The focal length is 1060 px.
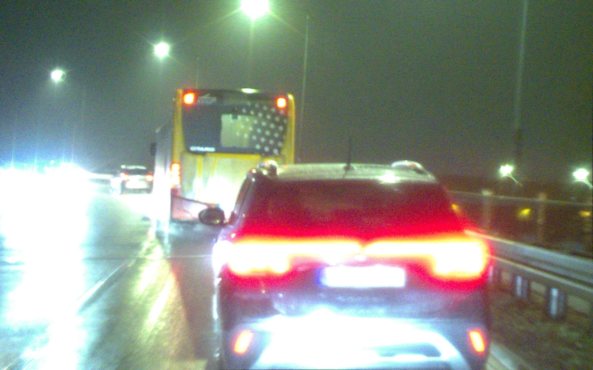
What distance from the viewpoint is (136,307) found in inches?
445

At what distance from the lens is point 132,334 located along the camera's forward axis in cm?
959

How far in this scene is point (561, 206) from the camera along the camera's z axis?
1920 cm

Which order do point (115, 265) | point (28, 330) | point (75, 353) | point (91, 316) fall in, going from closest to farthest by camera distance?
point (75, 353) < point (28, 330) < point (91, 316) < point (115, 265)

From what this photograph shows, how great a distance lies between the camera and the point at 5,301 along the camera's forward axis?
38.5ft

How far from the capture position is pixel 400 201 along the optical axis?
5943 mm

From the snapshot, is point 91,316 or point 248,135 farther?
point 248,135

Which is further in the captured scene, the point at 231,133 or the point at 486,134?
the point at 231,133

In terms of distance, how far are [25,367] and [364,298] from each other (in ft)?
10.8

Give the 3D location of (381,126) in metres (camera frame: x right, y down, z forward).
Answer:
(0.47, -0.30, 5.77)

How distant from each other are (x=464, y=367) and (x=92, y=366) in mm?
3168

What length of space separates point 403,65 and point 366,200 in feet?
2.53

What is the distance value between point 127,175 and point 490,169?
4944 centimetres

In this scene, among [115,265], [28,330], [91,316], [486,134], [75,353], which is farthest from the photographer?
[115,265]

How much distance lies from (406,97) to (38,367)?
3.84 metres

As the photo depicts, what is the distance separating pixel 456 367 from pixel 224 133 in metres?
15.6

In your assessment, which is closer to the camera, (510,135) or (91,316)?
(510,135)

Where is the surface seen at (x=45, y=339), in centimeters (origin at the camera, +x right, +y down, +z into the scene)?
(-217, 137, 922)

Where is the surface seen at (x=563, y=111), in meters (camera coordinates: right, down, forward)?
(5.84, -1.52, 22.97)

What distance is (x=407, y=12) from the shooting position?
19.3 feet

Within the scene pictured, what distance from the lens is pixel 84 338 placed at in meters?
9.27

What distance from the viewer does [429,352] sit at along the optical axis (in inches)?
224

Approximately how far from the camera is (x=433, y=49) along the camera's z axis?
5845 millimetres
